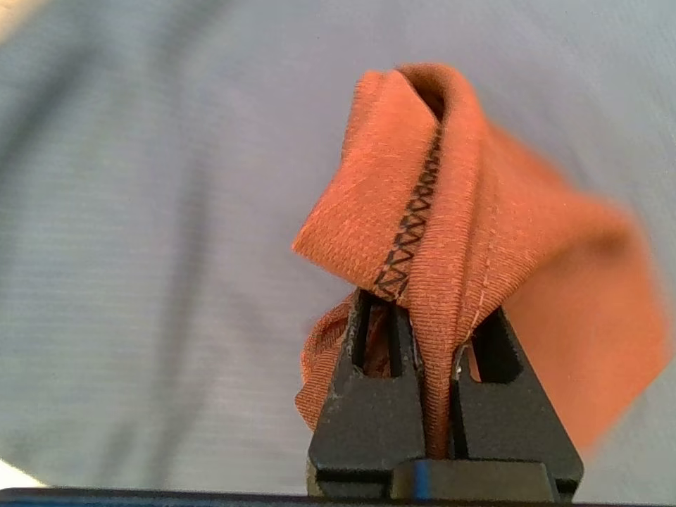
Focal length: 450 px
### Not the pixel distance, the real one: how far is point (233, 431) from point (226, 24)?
309 mm

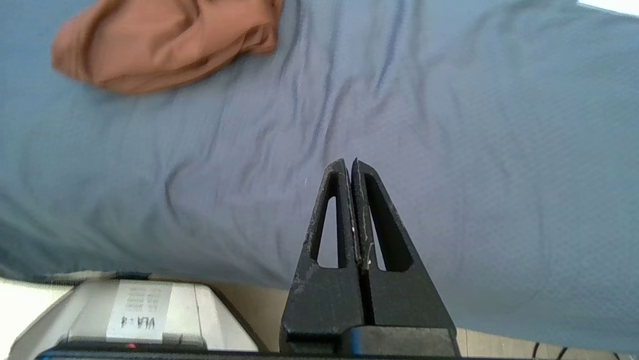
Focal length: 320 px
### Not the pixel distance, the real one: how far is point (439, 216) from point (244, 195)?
187 mm

